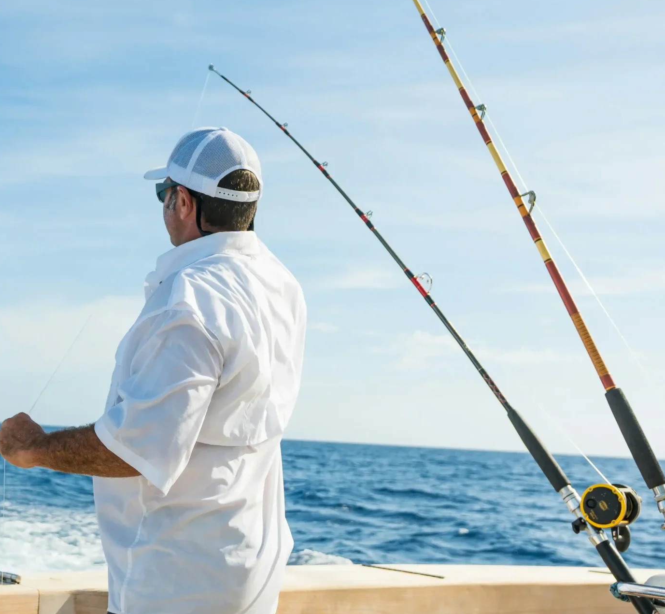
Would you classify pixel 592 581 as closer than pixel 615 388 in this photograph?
No

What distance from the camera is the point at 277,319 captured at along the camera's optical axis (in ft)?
4.34

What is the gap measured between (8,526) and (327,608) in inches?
297

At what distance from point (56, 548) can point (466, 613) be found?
572cm

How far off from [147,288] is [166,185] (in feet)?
0.52

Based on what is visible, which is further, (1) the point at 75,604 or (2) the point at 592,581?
(2) the point at 592,581

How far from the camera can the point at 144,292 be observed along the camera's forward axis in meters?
1.32

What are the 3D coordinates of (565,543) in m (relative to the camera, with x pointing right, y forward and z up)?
(3.93, 15.46, -3.99)

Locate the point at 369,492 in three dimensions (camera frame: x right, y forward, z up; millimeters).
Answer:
(918, 22658, -4570)

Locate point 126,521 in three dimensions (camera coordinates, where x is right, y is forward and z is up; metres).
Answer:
(-0.27, 1.18, -0.28)

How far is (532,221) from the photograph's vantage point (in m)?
1.67

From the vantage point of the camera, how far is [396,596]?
176cm

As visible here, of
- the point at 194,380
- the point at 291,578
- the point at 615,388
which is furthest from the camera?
the point at 291,578

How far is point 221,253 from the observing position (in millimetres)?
1279

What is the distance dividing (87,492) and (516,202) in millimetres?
10867

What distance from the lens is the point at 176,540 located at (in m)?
1.16

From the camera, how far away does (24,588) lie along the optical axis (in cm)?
146

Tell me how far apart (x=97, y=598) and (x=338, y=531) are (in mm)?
13787

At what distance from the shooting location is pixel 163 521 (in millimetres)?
1163

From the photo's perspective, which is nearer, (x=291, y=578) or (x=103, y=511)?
(x=103, y=511)

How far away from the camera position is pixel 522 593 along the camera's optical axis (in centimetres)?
187

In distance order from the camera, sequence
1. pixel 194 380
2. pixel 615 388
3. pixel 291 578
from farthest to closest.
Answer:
pixel 291 578
pixel 615 388
pixel 194 380

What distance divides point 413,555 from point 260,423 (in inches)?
517
